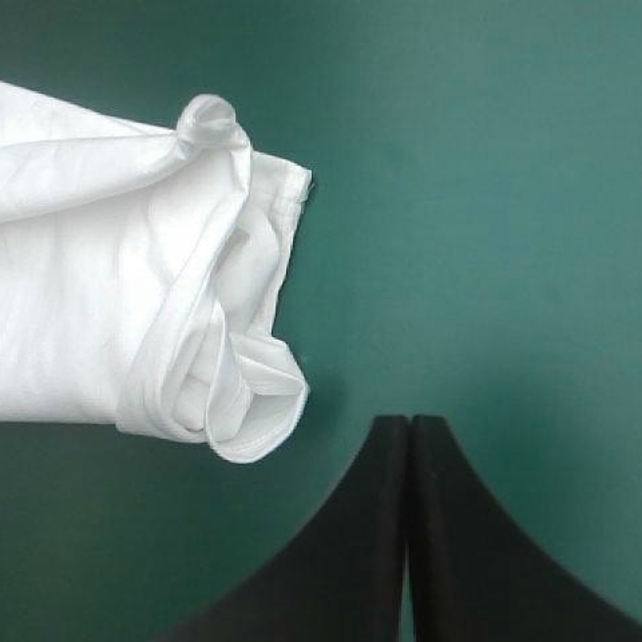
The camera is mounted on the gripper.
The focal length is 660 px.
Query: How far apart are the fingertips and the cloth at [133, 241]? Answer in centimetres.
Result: Measured from the fingertips, the cloth is 23.7 centimeters away.
